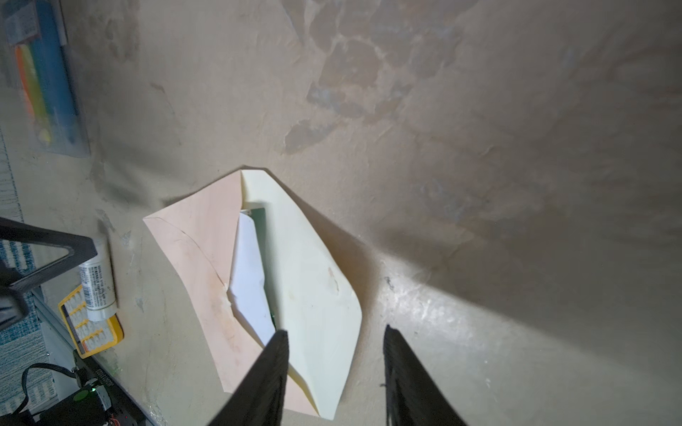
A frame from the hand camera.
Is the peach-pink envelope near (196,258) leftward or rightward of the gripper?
Left
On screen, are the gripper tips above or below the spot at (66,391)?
Above
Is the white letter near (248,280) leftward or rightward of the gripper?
Left
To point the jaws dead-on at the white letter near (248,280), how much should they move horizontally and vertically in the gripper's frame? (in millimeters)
Left: 60 millimeters and down: 29 millimeters
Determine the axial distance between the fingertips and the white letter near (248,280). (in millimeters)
Roughly 68 millimeters
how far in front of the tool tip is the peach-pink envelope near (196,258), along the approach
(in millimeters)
Roughly 98 millimeters
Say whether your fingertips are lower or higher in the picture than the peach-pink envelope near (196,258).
Lower
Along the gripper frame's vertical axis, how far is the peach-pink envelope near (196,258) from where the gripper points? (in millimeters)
Down: 34 millimeters
